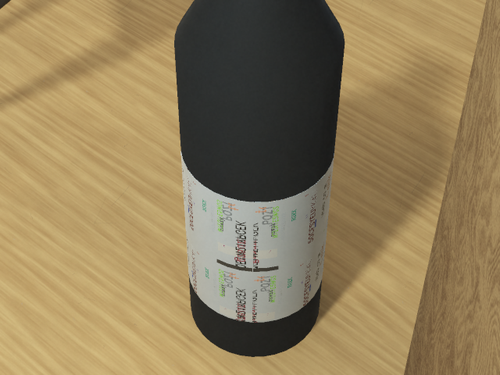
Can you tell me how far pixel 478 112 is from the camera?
0.41 metres

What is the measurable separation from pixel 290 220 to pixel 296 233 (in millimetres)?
15

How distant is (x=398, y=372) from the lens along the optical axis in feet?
2.21

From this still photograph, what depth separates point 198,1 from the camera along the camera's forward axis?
0.52 m

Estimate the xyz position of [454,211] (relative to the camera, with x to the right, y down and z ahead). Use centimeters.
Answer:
(8.9, 1.0, 45.4)

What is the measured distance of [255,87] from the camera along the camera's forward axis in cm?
50.4

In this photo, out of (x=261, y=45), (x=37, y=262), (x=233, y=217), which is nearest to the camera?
(x=261, y=45)

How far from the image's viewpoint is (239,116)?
516 millimetres

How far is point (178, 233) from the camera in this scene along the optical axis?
2.455 ft

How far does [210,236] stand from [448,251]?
0.18 metres

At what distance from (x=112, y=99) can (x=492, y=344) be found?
55.2 centimetres

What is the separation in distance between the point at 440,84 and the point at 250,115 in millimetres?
377

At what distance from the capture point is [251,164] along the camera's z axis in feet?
1.78

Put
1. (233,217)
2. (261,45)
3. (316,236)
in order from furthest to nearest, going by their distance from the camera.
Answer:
(316,236) → (233,217) → (261,45)

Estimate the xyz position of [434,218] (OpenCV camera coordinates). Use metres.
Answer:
(0.135, 0.023, 0.759)

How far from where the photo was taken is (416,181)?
0.78m

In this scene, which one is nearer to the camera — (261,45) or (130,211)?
(261,45)

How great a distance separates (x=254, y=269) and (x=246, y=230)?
0.118 ft

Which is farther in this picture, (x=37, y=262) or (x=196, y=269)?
(x=37, y=262)

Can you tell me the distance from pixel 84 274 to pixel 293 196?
8.53 inches

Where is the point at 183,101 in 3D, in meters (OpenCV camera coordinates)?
(-0.035, -0.045, 0.542)

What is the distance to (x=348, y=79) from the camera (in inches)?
33.80

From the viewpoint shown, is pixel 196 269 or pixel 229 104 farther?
pixel 196 269
